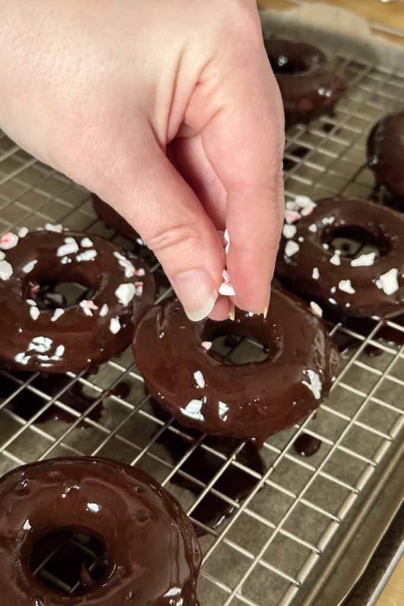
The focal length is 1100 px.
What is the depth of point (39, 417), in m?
0.45
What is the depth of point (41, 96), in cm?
34.8
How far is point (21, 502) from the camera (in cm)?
38.3
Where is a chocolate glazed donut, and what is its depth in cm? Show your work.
Location: (237, 384)
Edge pixels: (137, 364), (335, 371)
Apparent size = √((335 - 137)² + (371 - 364)²) = 198 px
True size ≈ 7.8 cm
Depth = focal length · true size / apparent size = 1100 · 7.8 / 198 = 43.3 cm
